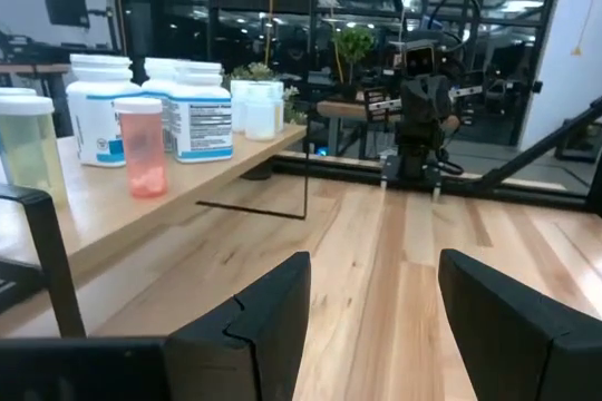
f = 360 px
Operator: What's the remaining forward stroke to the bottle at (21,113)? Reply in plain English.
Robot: The fingertips would come level with the bottle at (21,113) after a forward move of 9.9 cm.
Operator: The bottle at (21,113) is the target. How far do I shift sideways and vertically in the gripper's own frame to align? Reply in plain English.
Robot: In the tool frame, pointing the fingers straight at the bottle at (21,113) calls for a shift of 18.1 cm left and 3.6 cm up.
